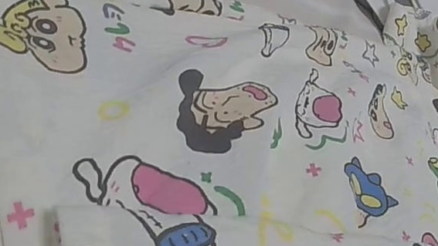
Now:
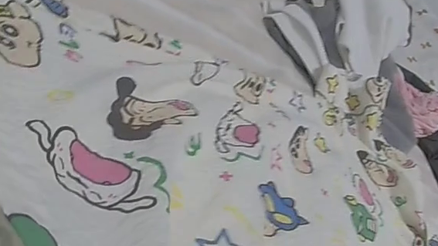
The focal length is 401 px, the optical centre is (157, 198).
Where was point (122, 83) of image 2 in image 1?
[186, 78]
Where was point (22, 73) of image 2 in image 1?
[68, 84]
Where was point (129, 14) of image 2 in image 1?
out of view
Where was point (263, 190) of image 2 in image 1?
[349, 170]
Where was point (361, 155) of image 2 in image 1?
[437, 104]
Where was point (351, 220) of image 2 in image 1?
[437, 188]
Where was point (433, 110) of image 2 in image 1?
out of view
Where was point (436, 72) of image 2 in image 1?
out of view
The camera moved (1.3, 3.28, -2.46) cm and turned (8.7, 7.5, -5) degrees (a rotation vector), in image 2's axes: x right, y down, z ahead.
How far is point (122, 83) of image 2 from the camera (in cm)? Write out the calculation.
Same point in image 1: (186, 78)
Lens distortion: small
With the camera's turn undone = (186, 78) rotated by (-8.7, -7.5, 5) degrees = (141, 143)
Disparity in y = 143 - 83 = 60 px
Pixels from centre = 143 - 198 = -55 px
Depth = (focal length * move down - pixels from centre * move ahead) / disparity = (401 * 3.28 - (-55) * (-2.46)) / 60 = (1315.28 - 135.3) / 60 = 1179.98 / 60 = 19.7 cm
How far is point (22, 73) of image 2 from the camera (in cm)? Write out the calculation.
Same point in image 1: (68, 84)
Lens distortion: too large to triangulate
Depth: about 16.3 cm
